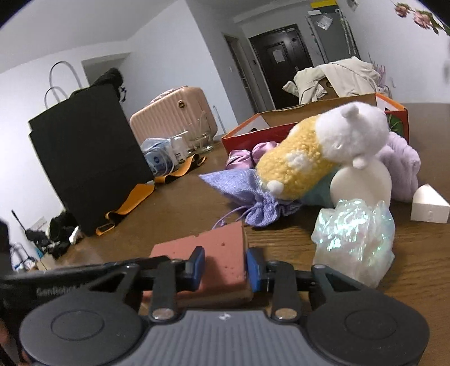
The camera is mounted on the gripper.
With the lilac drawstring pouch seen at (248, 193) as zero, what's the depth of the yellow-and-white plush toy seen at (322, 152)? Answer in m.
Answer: -0.058
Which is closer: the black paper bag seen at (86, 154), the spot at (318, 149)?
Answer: spot at (318, 149)
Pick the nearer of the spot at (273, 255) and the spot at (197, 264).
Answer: spot at (197, 264)
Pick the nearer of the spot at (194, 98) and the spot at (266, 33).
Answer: spot at (194, 98)
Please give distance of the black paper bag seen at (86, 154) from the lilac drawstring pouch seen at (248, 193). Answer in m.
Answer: 0.414
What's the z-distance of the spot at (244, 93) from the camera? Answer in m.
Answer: 3.200
